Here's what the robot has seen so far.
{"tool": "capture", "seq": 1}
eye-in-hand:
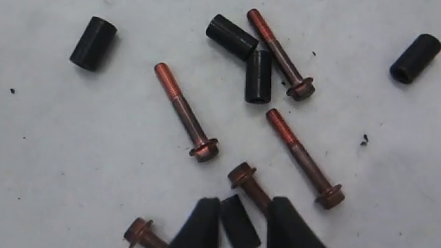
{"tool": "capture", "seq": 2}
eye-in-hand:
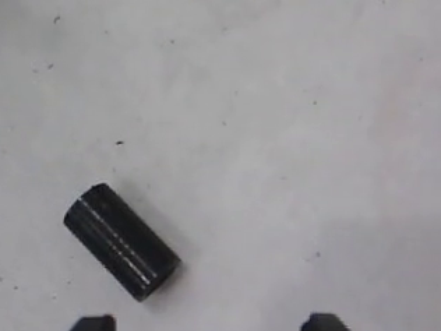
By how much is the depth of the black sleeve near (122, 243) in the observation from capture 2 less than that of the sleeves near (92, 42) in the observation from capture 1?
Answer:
2.0 inches.
